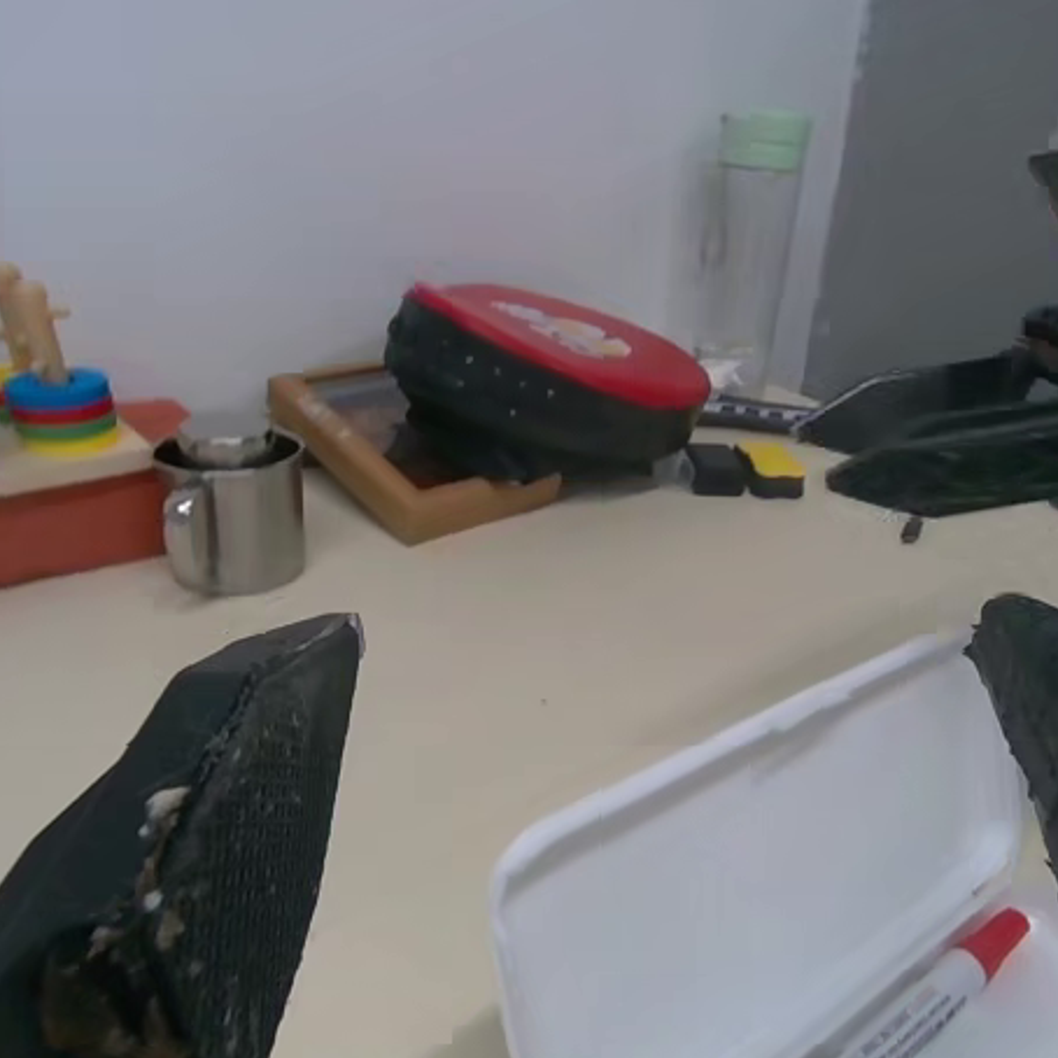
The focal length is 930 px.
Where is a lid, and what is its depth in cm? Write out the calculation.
Position in the image: (758, 140)
Edge pixels: (723, 136), (807, 143)
Span in pixels = sqrt((807 - 723)**2 + (143 - 136)**2) = 84 px
Real span ~ 7.0 cm
Distance = focal length * real span / span in pixels = 930 * 7.0 / 84 = 77.5 cm
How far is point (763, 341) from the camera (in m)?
0.85
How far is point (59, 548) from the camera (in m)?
0.48
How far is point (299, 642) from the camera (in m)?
0.09
